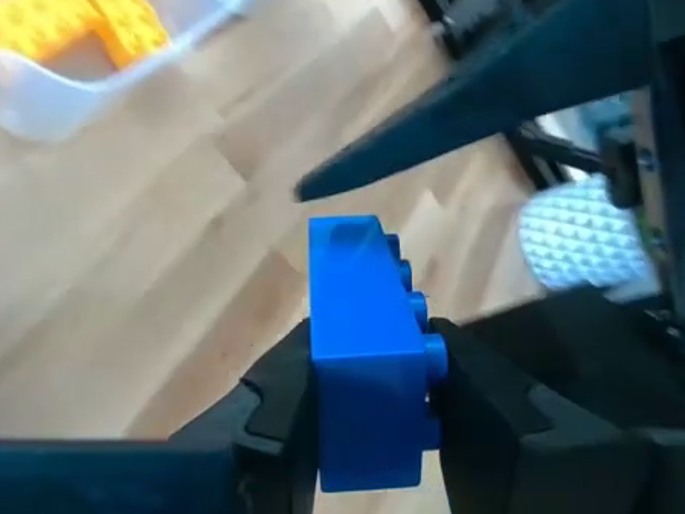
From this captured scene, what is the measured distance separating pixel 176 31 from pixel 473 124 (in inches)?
11.21

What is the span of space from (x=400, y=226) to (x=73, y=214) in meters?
0.271

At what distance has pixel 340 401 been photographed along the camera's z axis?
0.084 m

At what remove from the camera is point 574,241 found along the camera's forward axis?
562 millimetres

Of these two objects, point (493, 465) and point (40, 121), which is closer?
point (493, 465)

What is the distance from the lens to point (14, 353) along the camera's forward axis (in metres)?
0.229

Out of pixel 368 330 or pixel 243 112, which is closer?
pixel 368 330

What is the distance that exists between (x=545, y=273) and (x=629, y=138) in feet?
1.636

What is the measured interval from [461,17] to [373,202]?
0.304 metres

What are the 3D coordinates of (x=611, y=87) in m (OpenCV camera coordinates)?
(0.061, -0.039, 0.114)

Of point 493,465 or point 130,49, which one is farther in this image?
point 130,49

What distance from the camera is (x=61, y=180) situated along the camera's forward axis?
0.262 m

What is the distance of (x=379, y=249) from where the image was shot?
0.400ft

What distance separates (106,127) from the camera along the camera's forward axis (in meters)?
0.286

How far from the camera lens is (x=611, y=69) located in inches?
4.41

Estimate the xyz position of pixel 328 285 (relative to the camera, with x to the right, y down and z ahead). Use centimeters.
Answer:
(-0.3, 0.6, 10.6)

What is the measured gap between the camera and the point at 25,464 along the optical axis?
3.4 centimetres

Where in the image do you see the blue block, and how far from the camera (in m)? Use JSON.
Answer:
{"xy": [365, 354], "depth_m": 0.083}
